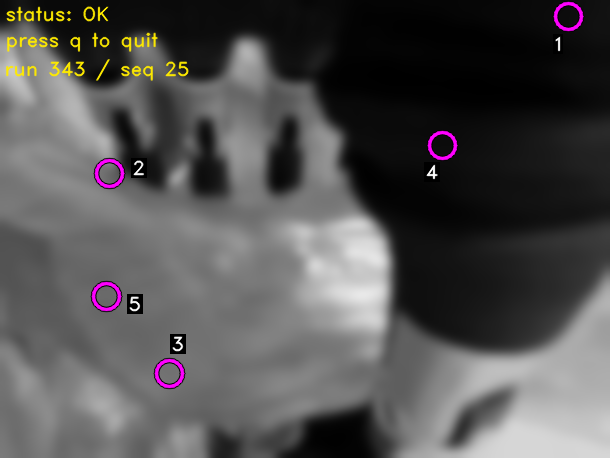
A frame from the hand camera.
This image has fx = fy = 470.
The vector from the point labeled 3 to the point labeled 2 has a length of 0.05 m.
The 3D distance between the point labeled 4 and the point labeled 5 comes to 0.10 m.
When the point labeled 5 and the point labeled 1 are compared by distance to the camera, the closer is the point labeled 1.
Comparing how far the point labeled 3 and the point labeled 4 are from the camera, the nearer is the point labeled 4.
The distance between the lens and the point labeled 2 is 0.12 m.
